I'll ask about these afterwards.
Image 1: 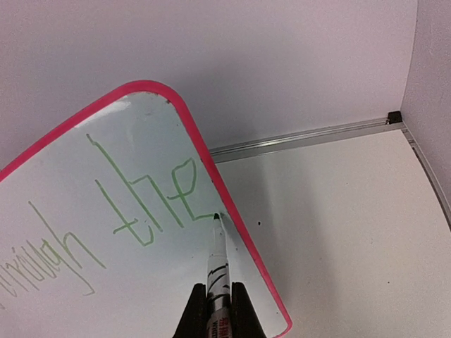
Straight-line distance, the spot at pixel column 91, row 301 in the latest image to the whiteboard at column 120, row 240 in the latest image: 3.4 inches.
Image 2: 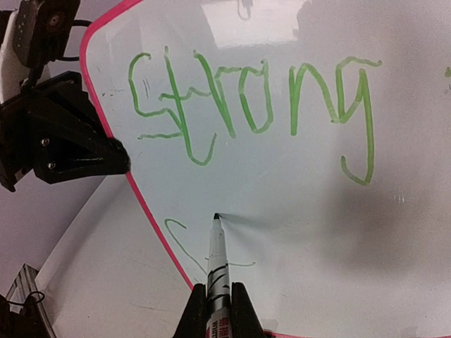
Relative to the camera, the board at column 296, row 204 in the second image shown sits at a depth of 5.0 inches.
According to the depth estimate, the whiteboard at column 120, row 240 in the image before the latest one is 5.9 inches from the camera.
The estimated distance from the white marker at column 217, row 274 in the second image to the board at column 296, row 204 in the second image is 2.3 inches.
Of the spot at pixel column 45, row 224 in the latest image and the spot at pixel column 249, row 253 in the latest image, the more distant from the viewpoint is the spot at pixel column 45, row 224 in the latest image.
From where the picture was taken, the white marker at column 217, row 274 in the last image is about 3.7 inches away.
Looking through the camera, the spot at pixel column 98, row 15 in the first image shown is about 11.5 inches away.
